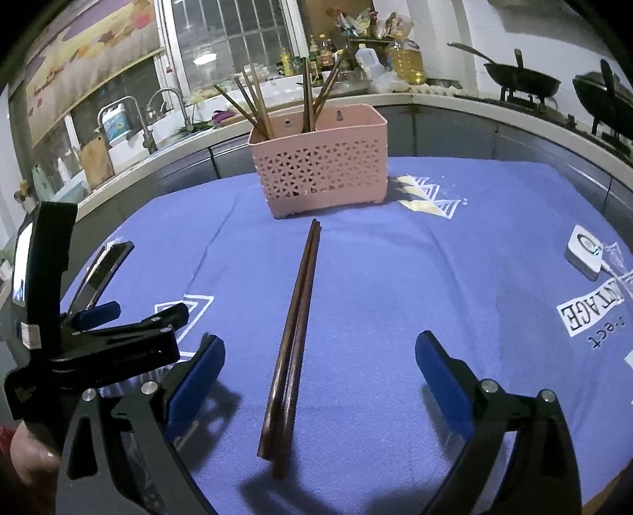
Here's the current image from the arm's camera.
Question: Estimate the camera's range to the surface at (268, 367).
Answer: Estimated at 167 millimetres.

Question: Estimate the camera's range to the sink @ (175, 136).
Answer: Estimated at 884 millimetres.

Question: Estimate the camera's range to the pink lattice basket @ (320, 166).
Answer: Estimated at 260 millimetres.

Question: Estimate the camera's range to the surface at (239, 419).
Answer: Estimated at 140 millimetres.

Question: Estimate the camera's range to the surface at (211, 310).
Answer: Estimated at 213 millimetres.

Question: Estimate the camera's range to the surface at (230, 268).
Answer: Estimated at 251 millimetres.

